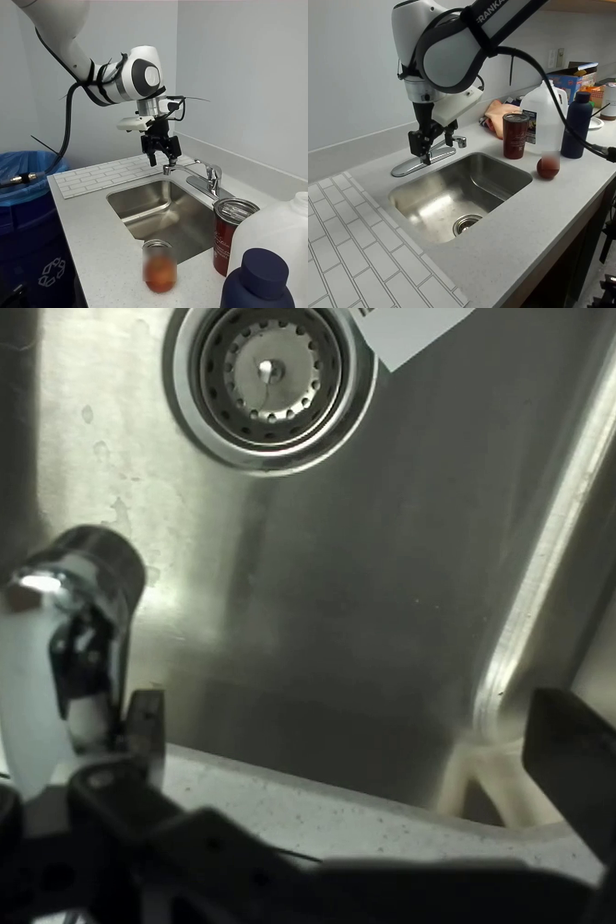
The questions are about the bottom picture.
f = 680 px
1. Tell me the distance from the viewpoint to the round strainer at column 271, row 376. Use m. Answer in JSON.
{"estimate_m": 0.400}
2. Tell me the distance from the viewpoint to the surface at column 522, row 497. Use m. Answer in JSON.
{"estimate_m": 0.399}
3. Tell me the distance from the viewpoint to the surface at column 164, row 491. Use m. Answer in JSON.
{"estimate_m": 0.412}
4. Tell me the distance from the viewpoint to the surface at column 272, row 325. Use m. Answer in JSON.
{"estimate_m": 0.390}
5. Tell me the distance from the viewpoint to the surface at column 258, row 489. Use m. Answer in JSON.
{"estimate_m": 0.412}
6. Tell me the distance from the viewpoint to the surface at column 258, row 485. Use m. Answer in JSON.
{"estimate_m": 0.411}
7. what depth is the surface at column 220, row 557 at
Use m. Answer in JSON.
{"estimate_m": 0.425}
8. Find the depth of the surface at column 567, row 337. Use m. Answer in JSON.
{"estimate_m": 0.372}
